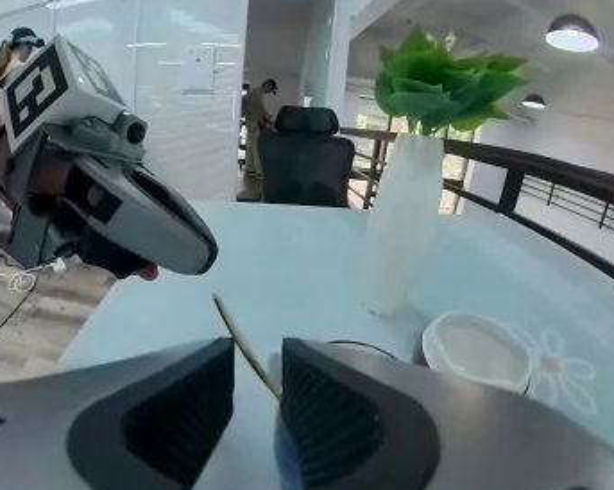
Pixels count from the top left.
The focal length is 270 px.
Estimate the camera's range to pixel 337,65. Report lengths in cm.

Close to 230 centimetres.

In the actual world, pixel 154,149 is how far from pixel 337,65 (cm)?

The distance is about 206 centimetres.

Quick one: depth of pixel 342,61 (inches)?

It's roughly 90 inches from the lens.

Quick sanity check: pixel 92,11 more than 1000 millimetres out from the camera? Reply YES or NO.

YES

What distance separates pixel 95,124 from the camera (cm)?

The camera is 12 centimetres from pixel 95,124.

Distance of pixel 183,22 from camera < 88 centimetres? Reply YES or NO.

NO

